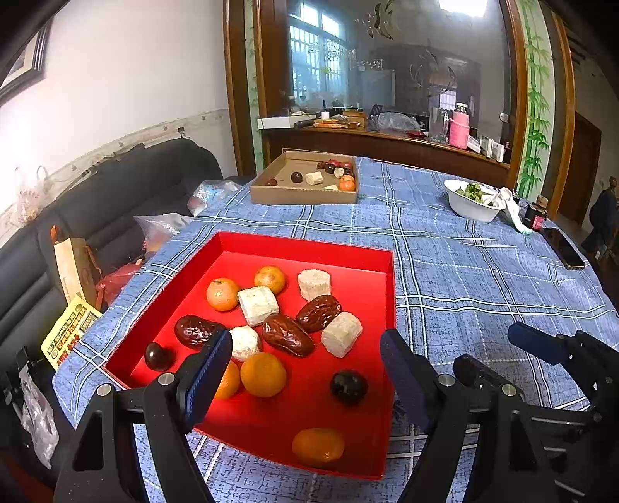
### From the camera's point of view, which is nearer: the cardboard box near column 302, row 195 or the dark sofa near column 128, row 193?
the cardboard box

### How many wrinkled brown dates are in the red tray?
There are three dates in the red tray.

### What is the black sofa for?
It is used for sitting on.

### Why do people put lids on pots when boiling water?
A lid keeps the heat in, so the water boils faster.

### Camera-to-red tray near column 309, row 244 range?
11.1 inches

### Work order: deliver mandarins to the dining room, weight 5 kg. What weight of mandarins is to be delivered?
The work order calls for 5 kg of mandarins.

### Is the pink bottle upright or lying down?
Upright

